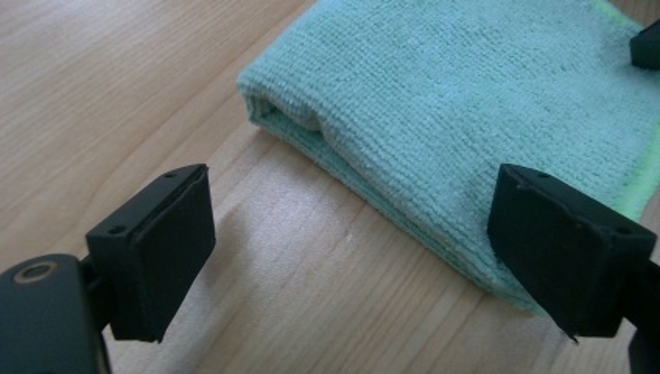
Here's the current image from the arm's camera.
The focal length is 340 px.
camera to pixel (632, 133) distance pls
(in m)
around 0.099 meters
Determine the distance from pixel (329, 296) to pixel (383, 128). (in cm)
around 5.3 centimeters
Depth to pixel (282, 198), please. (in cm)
around 11.4 centimeters
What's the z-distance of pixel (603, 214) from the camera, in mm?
around 65 millimeters
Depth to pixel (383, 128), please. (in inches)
around 3.7 inches
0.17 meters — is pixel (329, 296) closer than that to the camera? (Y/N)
Y
